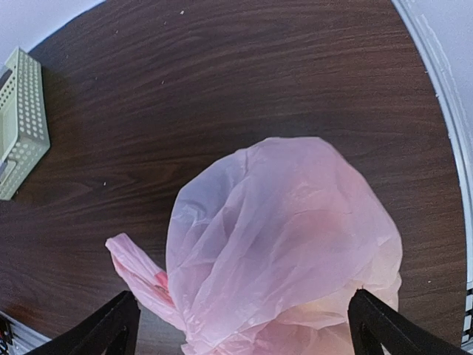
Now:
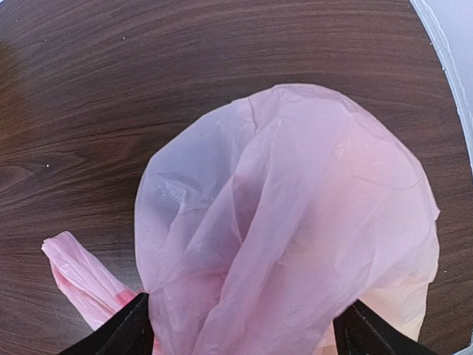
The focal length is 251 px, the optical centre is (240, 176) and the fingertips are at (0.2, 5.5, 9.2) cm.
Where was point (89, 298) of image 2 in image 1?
[137, 277]
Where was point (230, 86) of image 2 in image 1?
[247, 125]
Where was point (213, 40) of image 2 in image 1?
[233, 86]
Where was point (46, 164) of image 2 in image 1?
[103, 182]
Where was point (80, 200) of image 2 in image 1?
[132, 211]
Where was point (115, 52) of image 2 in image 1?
[156, 95]
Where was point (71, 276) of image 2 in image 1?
[125, 263]
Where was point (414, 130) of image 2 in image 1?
[402, 156]
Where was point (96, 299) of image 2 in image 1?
[141, 278]
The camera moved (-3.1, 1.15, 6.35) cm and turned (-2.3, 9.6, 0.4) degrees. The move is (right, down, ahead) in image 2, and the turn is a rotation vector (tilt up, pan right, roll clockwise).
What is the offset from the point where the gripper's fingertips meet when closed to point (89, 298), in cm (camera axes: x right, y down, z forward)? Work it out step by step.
In image 1: (137, 277)
Lens distortion: too large to triangulate
Depth by eye ≈ 11.9 cm
Right of the camera ≈ -9.0 cm
Down from the camera ≈ 7.3 cm
From the fingertips = (right, down, depth) - fingertips = (-9.0, 7.3, 11.9) - (0.2, 5.5, 9.2) = (-9.2, 1.8, 2.7) cm
Between the fingers? no
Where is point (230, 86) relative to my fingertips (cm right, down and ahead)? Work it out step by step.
In image 1: (247, 125)
Lens distortion: too large to triangulate
Depth by eye ≈ 21.1 cm
Right of the camera ≈ -0.8 cm
Down from the camera ≈ -7.9 cm
From the fingertips = (right, down, depth) - fingertips = (-0.8, -7.9, 21.1) - (0.2, 5.5, 9.2) = (-1.0, -13.4, 11.9) cm
Between the fingers? no
